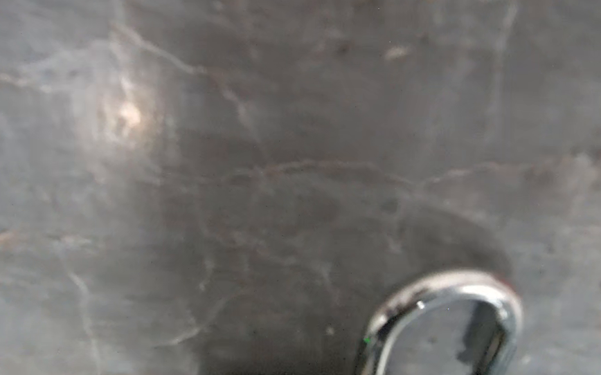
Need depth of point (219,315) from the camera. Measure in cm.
8.1 cm
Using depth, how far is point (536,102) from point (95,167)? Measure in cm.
6.0 cm
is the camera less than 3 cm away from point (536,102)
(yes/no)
no
